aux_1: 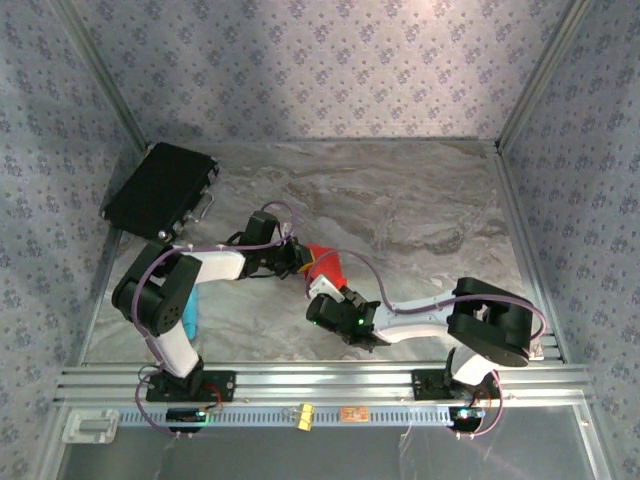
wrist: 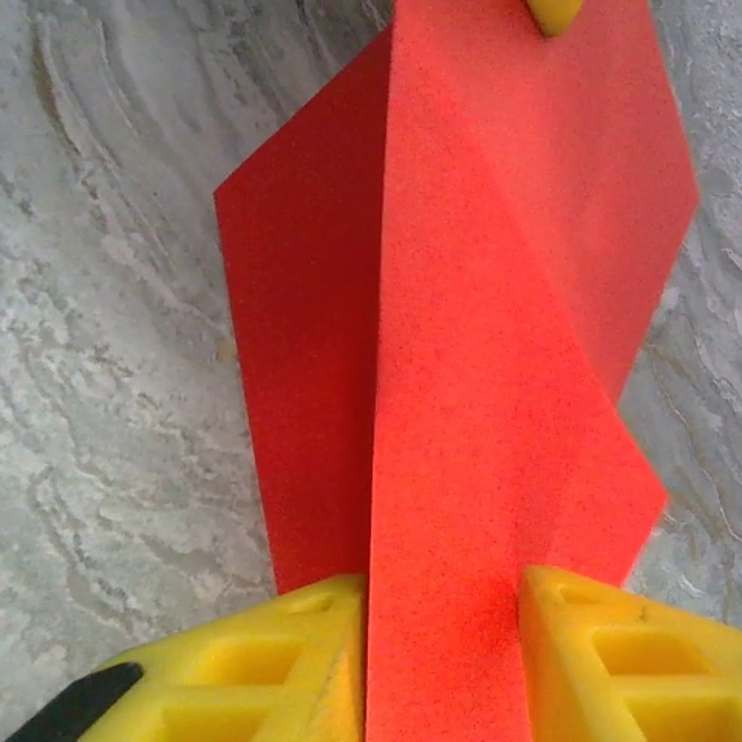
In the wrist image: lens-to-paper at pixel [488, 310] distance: 4.1 inches.
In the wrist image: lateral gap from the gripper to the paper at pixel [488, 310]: 0.3 inches to the right.
